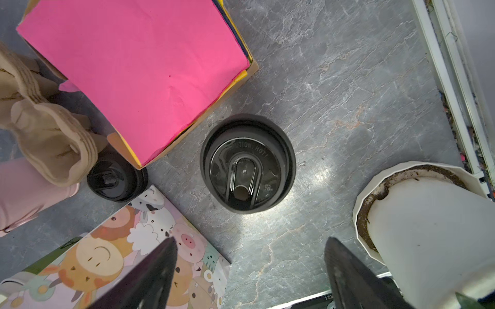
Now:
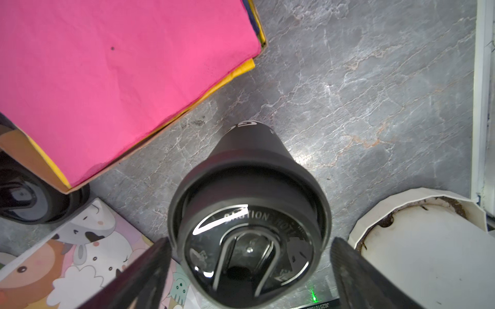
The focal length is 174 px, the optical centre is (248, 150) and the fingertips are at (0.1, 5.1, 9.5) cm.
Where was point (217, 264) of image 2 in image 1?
[227, 181]
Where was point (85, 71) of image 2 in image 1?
[154, 90]
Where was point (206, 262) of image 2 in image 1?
[220, 178]
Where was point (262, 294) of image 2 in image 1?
[255, 204]
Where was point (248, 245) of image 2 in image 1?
[244, 168]
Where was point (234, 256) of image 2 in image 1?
[237, 178]
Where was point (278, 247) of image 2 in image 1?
[259, 166]
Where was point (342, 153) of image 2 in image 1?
[330, 135]
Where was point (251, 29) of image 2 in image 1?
[241, 51]
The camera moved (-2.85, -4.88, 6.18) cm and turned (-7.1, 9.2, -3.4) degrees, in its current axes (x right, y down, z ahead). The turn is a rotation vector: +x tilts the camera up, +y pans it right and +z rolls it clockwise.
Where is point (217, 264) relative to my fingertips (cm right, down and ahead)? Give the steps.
Match in image 1: (227, 181)
Lens distortion: small
With the camera's turn undone = (227, 181) rotated by (7.1, -9.2, 3.4) degrees = (197, 158)
Parallax in y = 158 − 264 = -106 px
Pixels from centre = 158 − 150 = 8 px
Depth = (focal length × move down − pixels from centre × move ahead) ÷ parallax = (174 × (-4.88) − 8 × 6.18) ÷ (-106) = (-849.12 − 49.44) ÷ (-106) = -898.56 ÷ (-106) = 8.5 cm
Right of the camera ≈ -1.5 cm
Down from the camera ≈ 5.2 cm
From the fingertips = (right, down, depth) − fingertips = (-1.5, 5.2, 8.5) − (0.1, 5.1, 9.5) = (-1.6, 0.1, -1.0) cm
Between the fingers? yes
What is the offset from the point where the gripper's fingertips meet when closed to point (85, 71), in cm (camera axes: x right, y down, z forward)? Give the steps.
Match in image 1: (154, 90)
Lens distortion: small
With the camera's turn undone = (154, 90) rotated by (7.1, -9.2, 3.4) degrees = (112, 49)
Parallax in x = 112 − 85 = 27 px
Pixels from centre = 112 − 248 = -136 px
Depth = (focal length × move right − pixels from centre × move ahead) ÷ parallax = (174 × (-2.85) − (-136) × 6.18) ÷ 27 = (-495.9 − (-840.48)) ÷ 27 = 344.58 ÷ 27 = 12.8 cm
Right of the camera ≈ -12.1 cm
Down from the camera ≈ -5.4 cm
From the fingertips = (right, down, depth) − fingertips = (-12.1, -5.4, 12.8) − (0.1, 5.1, 9.5) = (-12.2, -10.5, 3.3) cm
Between the fingers? no
